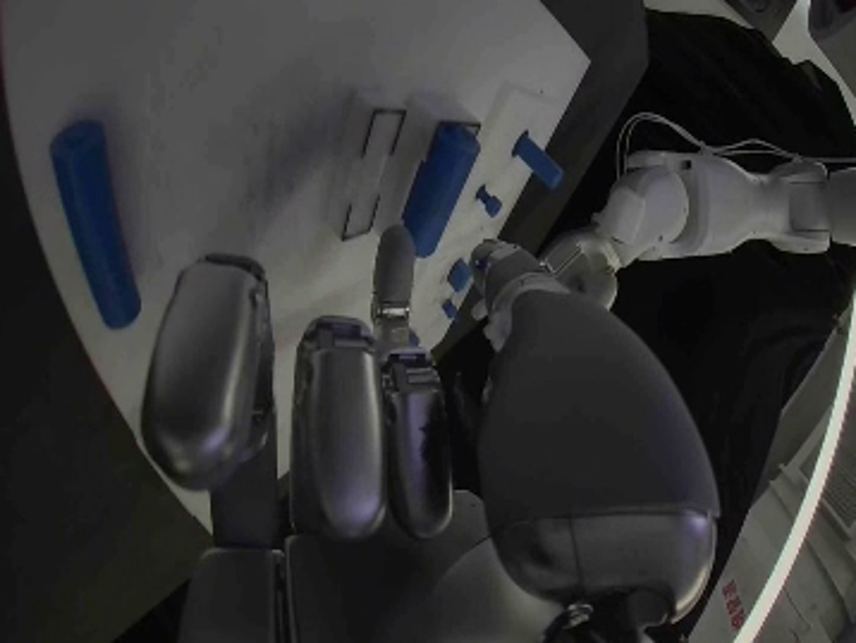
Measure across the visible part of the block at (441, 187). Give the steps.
True size ≈ 2.2 cm
Opposite edges: (417, 177), (458, 195)
Apparent size = √((458 - 417)² + (195 - 177)²) = 45 px
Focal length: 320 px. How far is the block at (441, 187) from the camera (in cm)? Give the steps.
Depth = focal length · true size / apparent size = 320 · 2.2 / 45 = 15.6 cm
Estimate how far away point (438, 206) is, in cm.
16.1
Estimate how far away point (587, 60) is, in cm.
27.3
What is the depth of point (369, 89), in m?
0.116
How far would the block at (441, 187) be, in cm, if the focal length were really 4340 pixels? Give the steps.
Depth = focal length · true size / apparent size = 4340 · 2.2 / 45 = 212.2 cm
